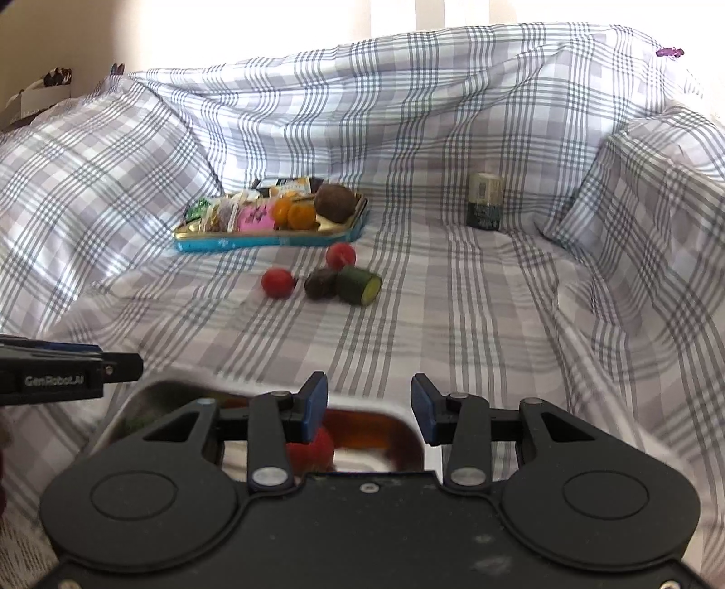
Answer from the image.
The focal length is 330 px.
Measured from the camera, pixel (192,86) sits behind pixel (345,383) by 0.260 metres.
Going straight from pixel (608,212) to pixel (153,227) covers 0.715 metres.
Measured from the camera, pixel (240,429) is 0.083 metres away.
